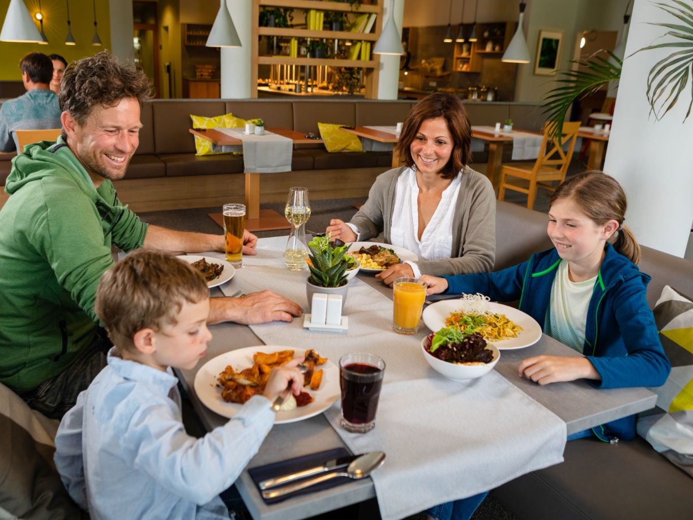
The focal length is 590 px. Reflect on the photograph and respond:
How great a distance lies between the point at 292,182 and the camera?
6060 millimetres

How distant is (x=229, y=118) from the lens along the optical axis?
229 inches

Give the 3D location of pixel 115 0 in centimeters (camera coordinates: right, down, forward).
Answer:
(-402, -453, 1035)

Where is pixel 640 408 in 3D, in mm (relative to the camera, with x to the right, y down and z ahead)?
(624, 316, 1258)

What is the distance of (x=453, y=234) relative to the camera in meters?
2.24

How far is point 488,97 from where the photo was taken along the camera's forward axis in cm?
966

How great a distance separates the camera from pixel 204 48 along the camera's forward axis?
39.3ft

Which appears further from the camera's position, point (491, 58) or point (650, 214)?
point (491, 58)

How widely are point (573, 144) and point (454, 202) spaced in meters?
4.10

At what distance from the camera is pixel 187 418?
4.71ft

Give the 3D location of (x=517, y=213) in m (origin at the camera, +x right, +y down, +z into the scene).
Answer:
(0.71, -0.19, 2.47)

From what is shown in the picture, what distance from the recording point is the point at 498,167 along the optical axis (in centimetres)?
643

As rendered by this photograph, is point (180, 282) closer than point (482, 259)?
Yes

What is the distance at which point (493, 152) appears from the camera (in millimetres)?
6304

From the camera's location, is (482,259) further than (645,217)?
No

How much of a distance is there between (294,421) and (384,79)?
6812mm

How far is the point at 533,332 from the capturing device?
1465 mm

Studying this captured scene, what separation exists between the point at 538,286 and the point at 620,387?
557 mm

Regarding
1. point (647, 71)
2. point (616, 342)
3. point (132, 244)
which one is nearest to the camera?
point (616, 342)

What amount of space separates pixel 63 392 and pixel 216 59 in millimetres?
11953

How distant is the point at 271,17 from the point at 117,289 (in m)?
6.12

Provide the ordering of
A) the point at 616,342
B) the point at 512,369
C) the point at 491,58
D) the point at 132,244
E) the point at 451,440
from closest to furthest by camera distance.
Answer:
the point at 451,440, the point at 512,369, the point at 616,342, the point at 132,244, the point at 491,58

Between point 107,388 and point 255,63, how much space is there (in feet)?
19.7
